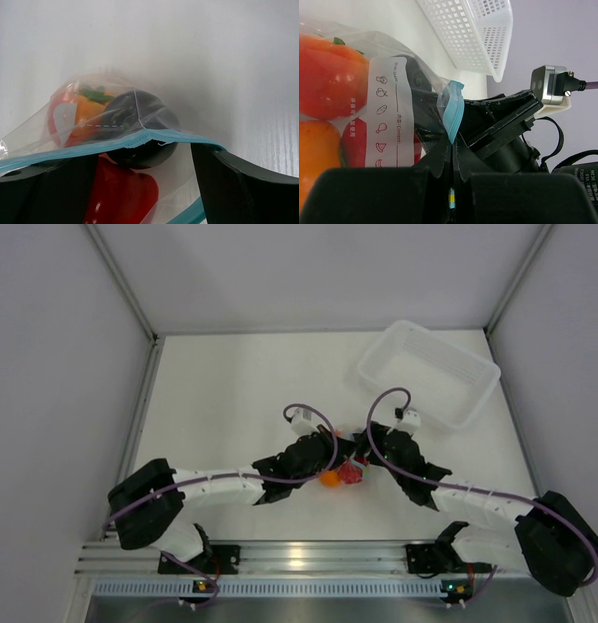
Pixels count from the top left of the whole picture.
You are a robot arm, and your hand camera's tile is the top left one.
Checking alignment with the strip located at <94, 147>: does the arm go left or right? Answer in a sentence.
With respect to the fingers, the strip located at <94, 147> is located on the left.
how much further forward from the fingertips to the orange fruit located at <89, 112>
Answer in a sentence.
Along the tool axis, the orange fruit located at <89, 112> sits beyond the tool tip by 0.7 in.
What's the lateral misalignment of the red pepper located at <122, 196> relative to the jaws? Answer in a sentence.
With respect to the gripper tips, the lateral displacement of the red pepper located at <122, 196> is 0.6 in to the left.
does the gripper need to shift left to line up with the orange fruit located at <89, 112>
Yes
